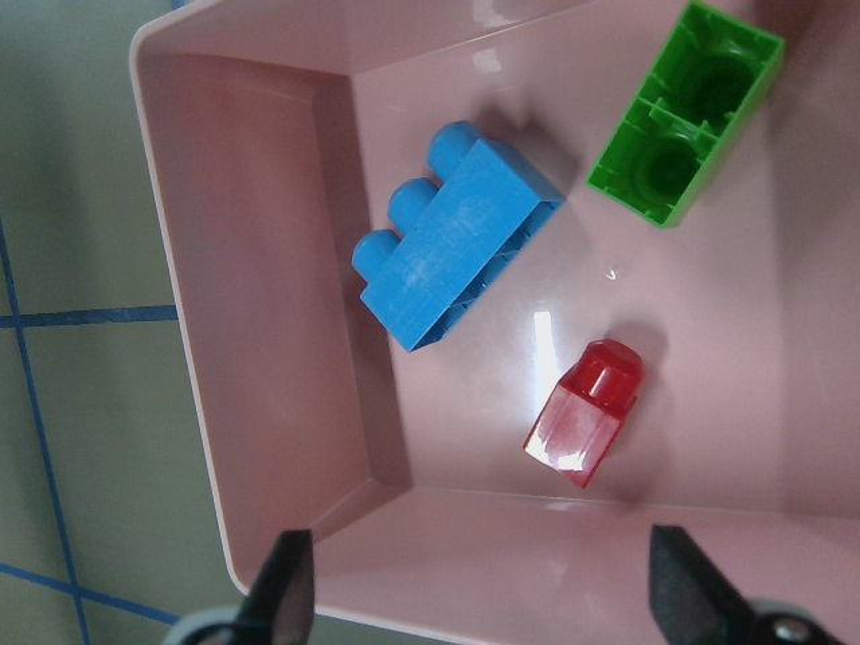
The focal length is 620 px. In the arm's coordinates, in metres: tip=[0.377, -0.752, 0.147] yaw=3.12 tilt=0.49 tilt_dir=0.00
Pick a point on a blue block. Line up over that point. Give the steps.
Blue block: pixel (464, 227)
Spot straight below the gripper: (591, 428)
Offset right in the picture ≈ -0.053 m
Offset up in the picture ≈ 0.085 m
Picture right, in the arm's axes = (cos(yaw), sin(yaw)) = (cos(3.12), sin(3.12)) = (-1.000, 0.022)
Picture up, in the arm's axes = (-sin(yaw), cos(yaw)) = (-0.022, -1.000)
Move = offset right × picture right + offset up × picture up = -0.053 × (-1.000, 0.022) + 0.085 × (-0.022, -1.000) = (0.051, -0.086) m
New position = tip + move = (0.377, -0.752) + (0.051, -0.086) = (0.428, -0.838) m
Distance to move = √(0.051² + (-0.086)²) = 0.100 m
Lined up to begin with (within 0.02 m)? 0.100 ≥ 0.02, so no
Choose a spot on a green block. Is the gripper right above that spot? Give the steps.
Green block: pixel (715, 70)
Spot straight below the gripper: (591, 428)
Offset right in the picture ≈ 0.044 m
Offset up in the picture ≈ 0.134 m
Picture right, in the arm's axes = (cos(yaw), sin(yaw)) = (cos(3.12), sin(3.12)) = (-1.000, 0.022)
Picture up, in the arm's axes = (-sin(yaw), cos(yaw)) = (-0.022, -1.000)
Move = offset right × picture right + offset up × picture up = 0.044 × (-1.000, 0.022) + 0.134 × (-0.022, -1.000) = (-0.047, -0.133) m
New position = tip + move = (0.377, -0.752) + (-0.047, -0.133) = (0.330, -0.885) m
Distance to move = √((-0.047)² + (-0.133)²) = 0.141 m
Lined up (within 0.02 m)? 0.141 ≥ 0.02, so no
